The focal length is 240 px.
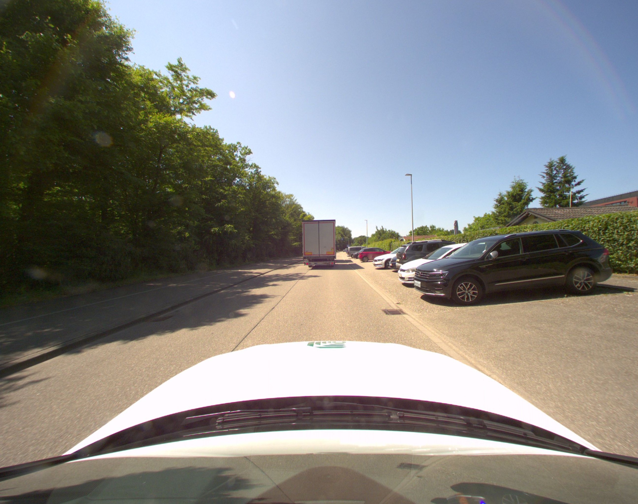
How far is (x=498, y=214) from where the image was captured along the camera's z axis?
1451 inches

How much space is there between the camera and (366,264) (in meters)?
20.8

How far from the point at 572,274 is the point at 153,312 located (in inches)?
426

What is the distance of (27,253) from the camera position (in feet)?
28.3

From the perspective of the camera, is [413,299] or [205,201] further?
[205,201]

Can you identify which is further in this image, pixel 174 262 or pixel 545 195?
pixel 545 195

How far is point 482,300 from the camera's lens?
6005mm

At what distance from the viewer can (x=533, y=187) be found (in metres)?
33.5

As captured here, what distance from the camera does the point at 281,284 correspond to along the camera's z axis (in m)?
10.7

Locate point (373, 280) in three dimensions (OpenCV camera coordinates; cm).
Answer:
(230, 136, 1093)

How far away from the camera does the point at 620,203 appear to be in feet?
45.0

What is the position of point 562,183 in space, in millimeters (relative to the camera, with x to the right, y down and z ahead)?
(36623, -10119, 36622)

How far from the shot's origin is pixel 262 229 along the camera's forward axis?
32.9m

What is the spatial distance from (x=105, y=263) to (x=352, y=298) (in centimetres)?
1094

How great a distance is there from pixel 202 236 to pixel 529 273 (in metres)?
20.8

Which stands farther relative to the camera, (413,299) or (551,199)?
(551,199)

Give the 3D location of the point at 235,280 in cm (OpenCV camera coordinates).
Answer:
(-457, 156, 1240)

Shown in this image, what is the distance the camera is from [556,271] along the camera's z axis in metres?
5.88

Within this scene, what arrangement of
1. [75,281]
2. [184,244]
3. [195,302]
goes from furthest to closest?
[184,244] → [75,281] → [195,302]

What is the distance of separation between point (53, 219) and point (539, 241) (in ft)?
53.2

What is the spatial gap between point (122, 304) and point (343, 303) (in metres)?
6.34

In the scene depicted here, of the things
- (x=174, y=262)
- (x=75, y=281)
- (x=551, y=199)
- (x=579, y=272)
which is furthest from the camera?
(x=551, y=199)

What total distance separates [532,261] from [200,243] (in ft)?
69.1
